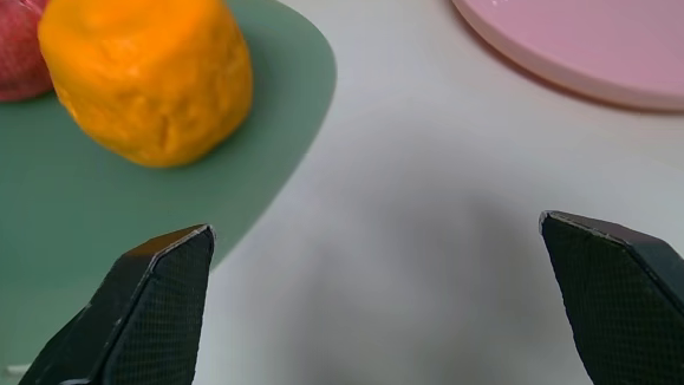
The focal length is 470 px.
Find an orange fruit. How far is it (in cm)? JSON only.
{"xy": [150, 59], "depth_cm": 13.5}
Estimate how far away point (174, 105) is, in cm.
14.5
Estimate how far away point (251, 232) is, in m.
0.17
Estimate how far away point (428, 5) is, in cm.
23.8
